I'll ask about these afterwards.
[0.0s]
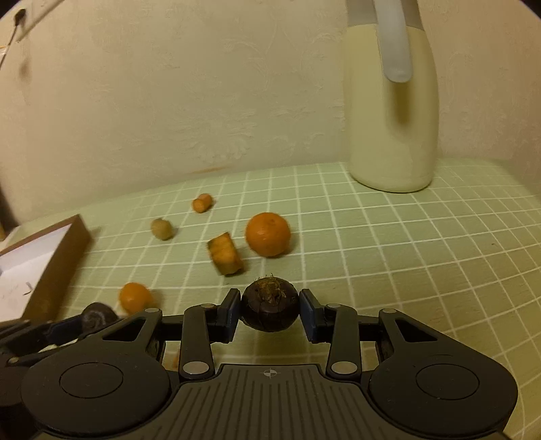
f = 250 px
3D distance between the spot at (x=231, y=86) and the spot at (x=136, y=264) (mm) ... 297
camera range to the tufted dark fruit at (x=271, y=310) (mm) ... 123
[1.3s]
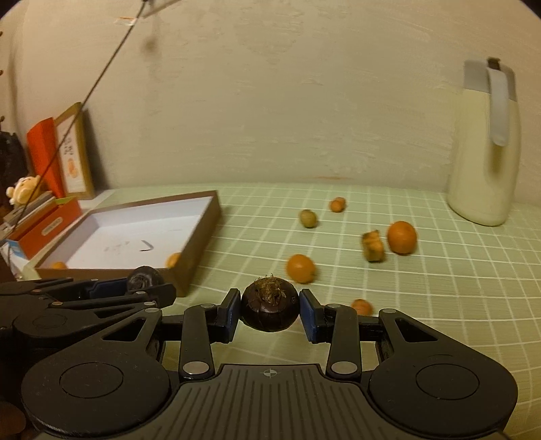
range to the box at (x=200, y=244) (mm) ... 342
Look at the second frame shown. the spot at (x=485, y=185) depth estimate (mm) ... 277
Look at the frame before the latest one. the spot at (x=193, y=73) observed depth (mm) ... 334
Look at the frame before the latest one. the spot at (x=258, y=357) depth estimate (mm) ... 163
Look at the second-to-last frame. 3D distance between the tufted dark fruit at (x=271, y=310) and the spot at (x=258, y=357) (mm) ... 63
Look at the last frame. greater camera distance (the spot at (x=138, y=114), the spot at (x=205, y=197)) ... spot at (x=138, y=114)
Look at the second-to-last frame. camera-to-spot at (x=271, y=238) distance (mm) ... 225
